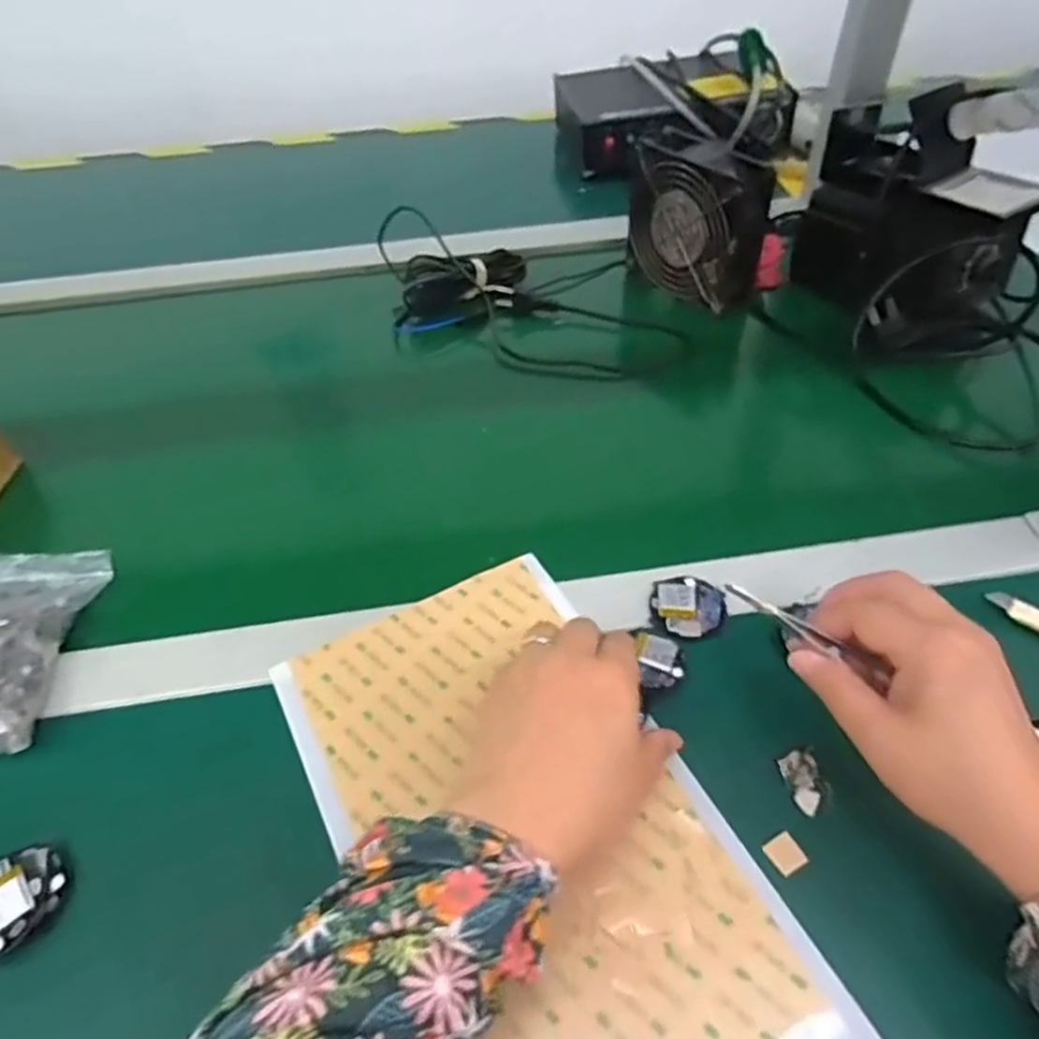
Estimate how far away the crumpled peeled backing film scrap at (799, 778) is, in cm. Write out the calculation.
Edge pixels: (789, 751), (818, 813)
Physical size ≈ 3.4 cm
Size in the image = √((818 - 789)² + (813 - 751)²) = 68 px
Focal length ≈ 730 px
Depth = focal length · physical size / size in the image = 730 · 3.4 / 68 = 36.5 cm
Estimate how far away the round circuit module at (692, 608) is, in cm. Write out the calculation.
Edge pixels: (649, 607), (726, 607)
Physical size ≈ 4.5 cm
Size in the image = 726 - 649 = 77 px
Depth = focal length · physical size / size in the image = 730 · 4.5 / 77 = 42.7 cm
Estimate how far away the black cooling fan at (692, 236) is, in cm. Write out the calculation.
Edge pixels: (707, 144), (708, 310)
Physical size ≈ 14.1 cm
Size in the image = √((708 - 707)² + (310 - 144)²) = 166 px
Depth = focal length · physical size / size in the image = 730 · 14.1 / 166 = 62.0 cm
